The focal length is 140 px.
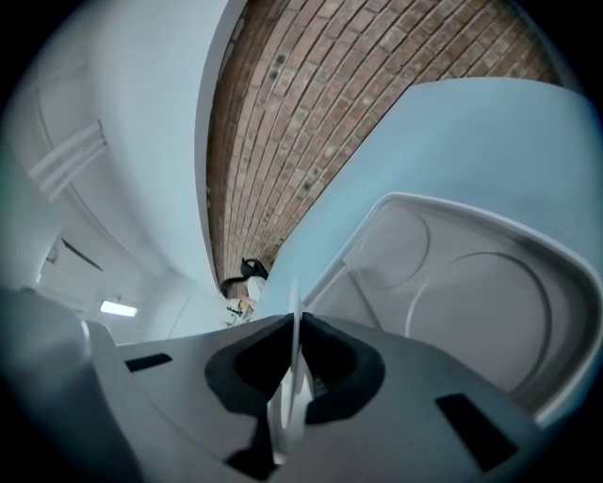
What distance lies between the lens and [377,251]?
159 mm

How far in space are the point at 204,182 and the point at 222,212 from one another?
0.313 metres

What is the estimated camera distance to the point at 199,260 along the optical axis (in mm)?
1717

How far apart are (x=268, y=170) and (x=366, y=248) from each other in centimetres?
69.9

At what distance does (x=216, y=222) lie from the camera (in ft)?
3.833

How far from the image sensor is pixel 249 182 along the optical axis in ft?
2.550

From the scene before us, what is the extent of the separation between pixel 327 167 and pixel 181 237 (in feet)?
5.438

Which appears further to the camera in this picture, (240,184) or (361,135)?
(240,184)

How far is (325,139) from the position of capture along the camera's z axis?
51.1 cm

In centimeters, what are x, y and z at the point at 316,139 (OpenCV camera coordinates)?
(6.1, -45.1, 52.0)

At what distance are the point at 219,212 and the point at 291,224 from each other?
2.073 ft

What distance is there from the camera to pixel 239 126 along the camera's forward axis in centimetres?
53.0

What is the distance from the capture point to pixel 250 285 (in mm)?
1146

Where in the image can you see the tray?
[490, 311]

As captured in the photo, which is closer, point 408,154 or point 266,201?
point 408,154

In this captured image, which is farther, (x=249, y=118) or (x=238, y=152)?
(x=238, y=152)

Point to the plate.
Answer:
[294,301]

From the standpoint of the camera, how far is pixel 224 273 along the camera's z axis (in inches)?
90.42

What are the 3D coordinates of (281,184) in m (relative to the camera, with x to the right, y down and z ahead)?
(-0.112, -0.333, 0.738)
